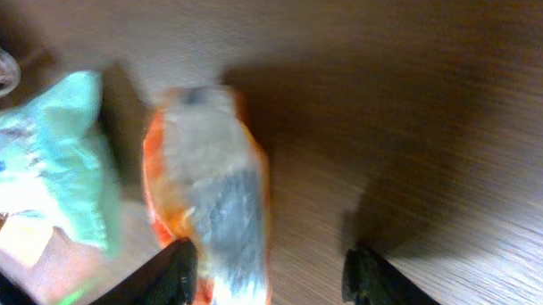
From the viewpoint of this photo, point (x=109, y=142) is 5.8 in away.
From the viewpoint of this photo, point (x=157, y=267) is 2.8 in away.
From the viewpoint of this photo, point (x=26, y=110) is 4.9 in away.
